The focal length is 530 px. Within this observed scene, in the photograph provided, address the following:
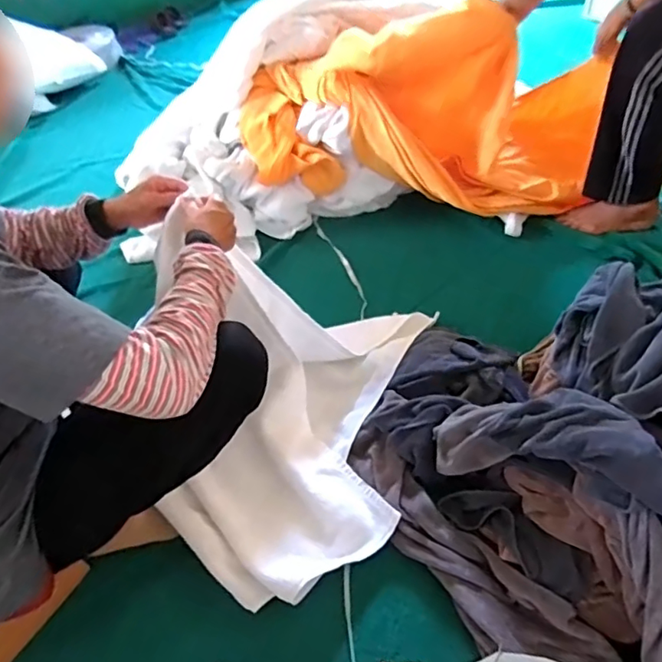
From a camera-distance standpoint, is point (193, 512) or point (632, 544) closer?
point (632, 544)

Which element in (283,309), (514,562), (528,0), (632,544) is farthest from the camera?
(528,0)

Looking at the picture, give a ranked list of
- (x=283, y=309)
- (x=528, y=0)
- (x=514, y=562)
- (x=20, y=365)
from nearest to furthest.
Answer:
(x=20, y=365) → (x=514, y=562) → (x=283, y=309) → (x=528, y=0)

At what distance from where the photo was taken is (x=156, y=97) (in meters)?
2.132

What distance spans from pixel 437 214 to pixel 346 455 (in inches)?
28.77

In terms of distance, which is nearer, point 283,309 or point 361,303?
point 283,309

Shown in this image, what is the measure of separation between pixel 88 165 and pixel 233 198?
0.811 meters

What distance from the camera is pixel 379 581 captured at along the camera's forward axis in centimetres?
74.7

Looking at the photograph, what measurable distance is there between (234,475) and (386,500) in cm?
23.7

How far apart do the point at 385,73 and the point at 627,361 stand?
2.588 ft

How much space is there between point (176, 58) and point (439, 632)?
2430 millimetres

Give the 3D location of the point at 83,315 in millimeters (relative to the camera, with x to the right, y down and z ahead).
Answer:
(-237, -15, 518)

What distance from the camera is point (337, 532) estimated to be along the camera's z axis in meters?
0.783

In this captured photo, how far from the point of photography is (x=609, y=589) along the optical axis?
0.661 m

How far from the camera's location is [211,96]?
54.51 inches

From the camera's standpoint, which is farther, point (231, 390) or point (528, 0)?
point (528, 0)

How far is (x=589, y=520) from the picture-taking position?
2.164ft

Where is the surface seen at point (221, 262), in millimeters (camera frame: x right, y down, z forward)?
(-142, -88, 695)

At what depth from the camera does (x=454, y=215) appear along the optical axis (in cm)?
133.3

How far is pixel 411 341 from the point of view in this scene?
3.278 ft

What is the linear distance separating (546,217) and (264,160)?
69.0cm

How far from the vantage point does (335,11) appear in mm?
1281

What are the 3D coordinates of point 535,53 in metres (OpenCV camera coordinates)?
(0.911, -1.232, 2.377)
